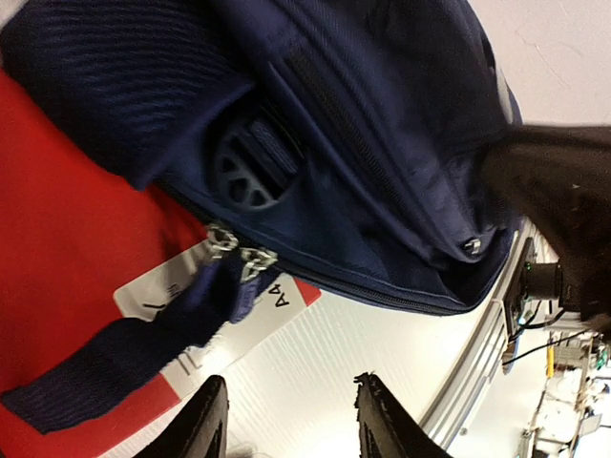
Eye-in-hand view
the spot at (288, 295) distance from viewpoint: 16.4 centimeters
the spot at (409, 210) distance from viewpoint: 13.3 centimeters
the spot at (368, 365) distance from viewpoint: 22.6 centimeters
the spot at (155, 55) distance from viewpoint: 8.4 centimeters
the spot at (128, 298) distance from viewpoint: 12.0 centimeters
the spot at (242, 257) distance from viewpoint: 11.9 centimeters
